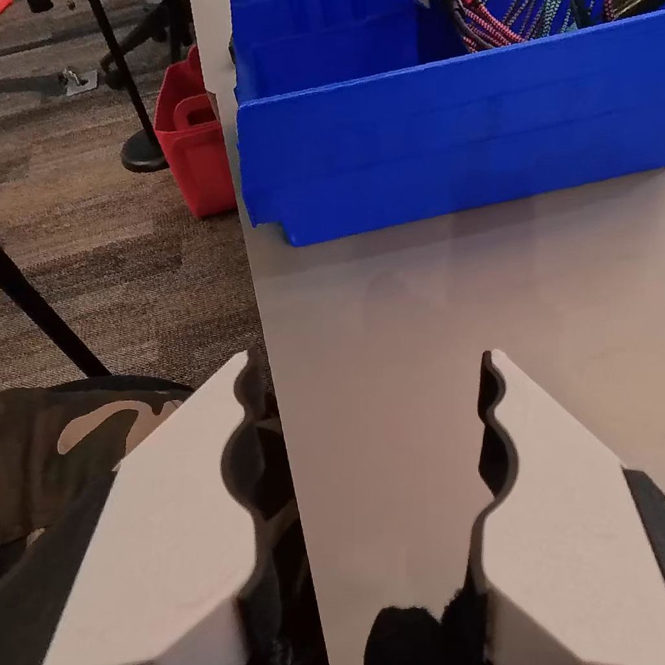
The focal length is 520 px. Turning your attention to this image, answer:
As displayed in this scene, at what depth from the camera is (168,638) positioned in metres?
0.061

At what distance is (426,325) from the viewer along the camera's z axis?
300 mm

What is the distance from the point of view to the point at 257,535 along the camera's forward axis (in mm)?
76

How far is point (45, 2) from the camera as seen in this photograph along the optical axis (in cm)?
185.1

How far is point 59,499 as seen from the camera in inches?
11.10

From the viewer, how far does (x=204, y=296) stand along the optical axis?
1.414 metres

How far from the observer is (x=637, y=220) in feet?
1.064
